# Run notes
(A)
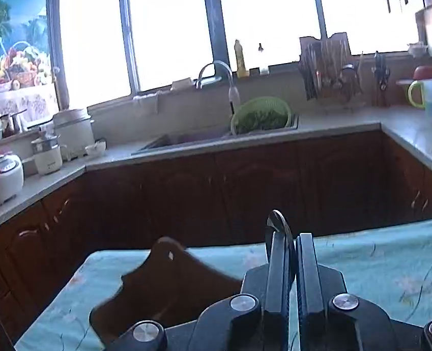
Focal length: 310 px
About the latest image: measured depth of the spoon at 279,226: 0.4 feet
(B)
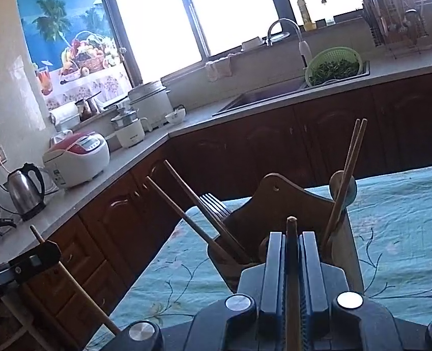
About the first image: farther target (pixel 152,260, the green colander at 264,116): the green colander at 264,116
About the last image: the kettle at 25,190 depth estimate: 4.2 feet
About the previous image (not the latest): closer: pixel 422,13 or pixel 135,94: pixel 422,13
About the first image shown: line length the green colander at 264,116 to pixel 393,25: 3.5 feet
